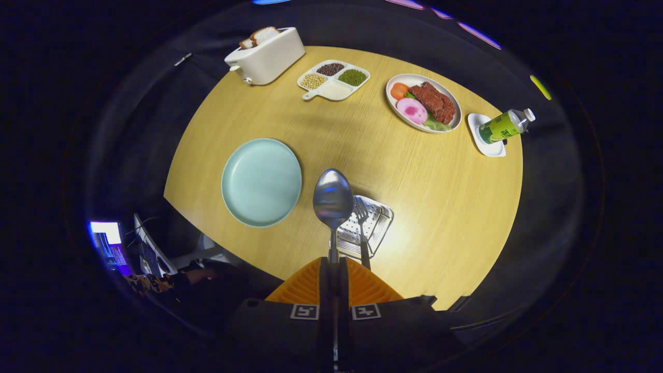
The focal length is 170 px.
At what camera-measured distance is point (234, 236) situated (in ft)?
1.166

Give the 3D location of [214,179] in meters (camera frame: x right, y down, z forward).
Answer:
(-0.329, -0.043, 0.371)

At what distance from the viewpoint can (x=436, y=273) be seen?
0.309 metres

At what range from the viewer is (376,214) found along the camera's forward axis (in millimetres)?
319

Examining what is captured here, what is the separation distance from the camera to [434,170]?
1.059 ft

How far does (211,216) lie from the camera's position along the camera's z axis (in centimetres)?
36.7

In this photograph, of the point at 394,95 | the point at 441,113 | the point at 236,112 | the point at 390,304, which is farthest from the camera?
the point at 236,112

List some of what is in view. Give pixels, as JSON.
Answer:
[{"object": "spoon", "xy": [332, 199]}]

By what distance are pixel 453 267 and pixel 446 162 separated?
29.2cm

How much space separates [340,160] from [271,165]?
151 mm

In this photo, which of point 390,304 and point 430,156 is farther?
point 430,156

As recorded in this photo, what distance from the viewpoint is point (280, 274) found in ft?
1.118

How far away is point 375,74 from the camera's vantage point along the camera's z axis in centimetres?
34.5

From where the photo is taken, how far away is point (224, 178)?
34.1 centimetres

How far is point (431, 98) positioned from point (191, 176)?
707 mm

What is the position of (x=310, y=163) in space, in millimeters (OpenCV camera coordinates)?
(-56, -71, 350)

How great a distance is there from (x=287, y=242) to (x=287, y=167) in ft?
0.610

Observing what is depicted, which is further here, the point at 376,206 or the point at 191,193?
the point at 191,193
